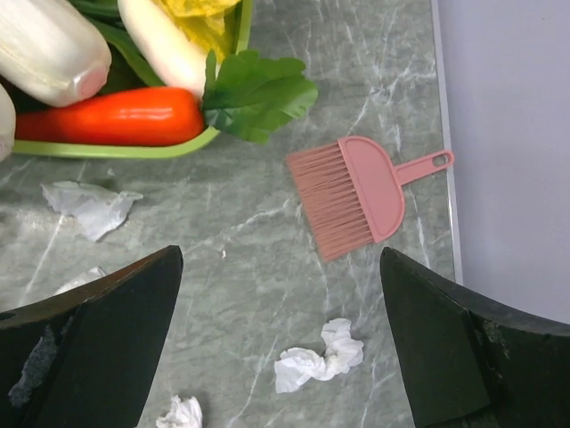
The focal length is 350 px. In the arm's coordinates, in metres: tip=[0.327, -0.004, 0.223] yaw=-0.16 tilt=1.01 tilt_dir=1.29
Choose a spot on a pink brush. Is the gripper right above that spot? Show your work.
Pink brush: pixel (352, 196)
Spot straight below the gripper: (251, 255)
Error right in the picture ≈ 0.106 m
Error up in the picture ≈ 0.063 m
Picture right, in the arm's axes = (cos(yaw), sin(yaw)) = (cos(-0.16), sin(-0.16)) = (0.987, -0.159)
Picture up, in the arm's axes = (-sin(yaw), cos(yaw)) = (0.159, 0.987)
Move = error right × picture right + error up × picture up = 0.106 × (0.987, -0.159) + 0.063 × (0.159, 0.987) = (0.115, 0.045) m
Goal = tip + move = (0.327, -0.004) + (0.115, 0.045) = (0.442, 0.041) m
Length of the move = √(0.115² + 0.045²) = 0.123 m
Lined up (within 0.02 m)? 0.123 ≥ 0.02, so no
